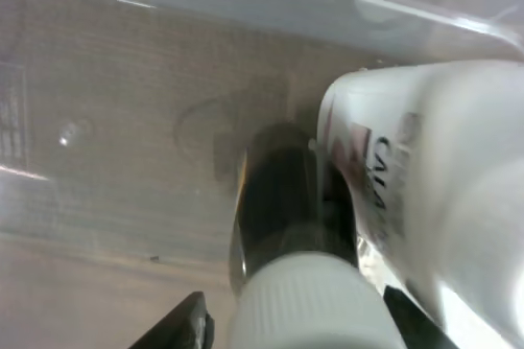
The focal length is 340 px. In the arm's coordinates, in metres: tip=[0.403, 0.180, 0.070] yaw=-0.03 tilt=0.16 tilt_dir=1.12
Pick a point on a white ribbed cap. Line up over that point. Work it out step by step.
White ribbed cap: pixel (309, 312)
Spot straight below the gripper: (271, 215)
Error right in the image ≈ 0.003 m
Error up in the image ≈ 0.020 m, after correcting for the viewing angle (in raw pixels, the point is below the landing spot)
Image right, in the arm's axes = (cos(yaw), sin(yaw)) = (cos(-0.03), sin(-0.03)) = (1.000, -0.030)
Image up, in the arm's axes = (-sin(yaw), cos(yaw)) = (0.030, 1.000)
Move = error right × image right + error up × image up = 0.003 × (1.000, -0.030) + 0.020 × (0.030, 1.000) = (0.004, 0.020) m
New position = tip + move = (0.403, 0.180) + (0.004, 0.020) = (0.407, 0.200) m
Length of the move = √(0.004² + 0.020²) = 0.02040 m
Lined up before moving (within 0.02 m)? 0.02040 ≥ 0.02, so no
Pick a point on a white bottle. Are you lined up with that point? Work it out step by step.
White bottle: pixel (451, 166)
Spot straight below the gripper: (271, 215)
Error right in the image ≈ 0.038 m
Error up in the image ≈ 0.043 m
Image right, in the arm's axes = (cos(yaw), sin(yaw)) = (cos(-0.03), sin(-0.03)) = (1.000, -0.030)
Image up, in the arm's axes = (-sin(yaw), cos(yaw)) = (0.030, 1.000)
Move = error right × image right + error up × image up = 0.038 × (1.000, -0.030) + 0.043 × (0.030, 1.000) = (0.039, 0.042) m
New position = tip + move = (0.403, 0.180) + (0.039, 0.042) = (0.442, 0.222) m
Length of the move = √(0.039² + 0.042²) = 0.057 m
Lined up (within 0.02 m)? 0.057 ≥ 0.02, so no
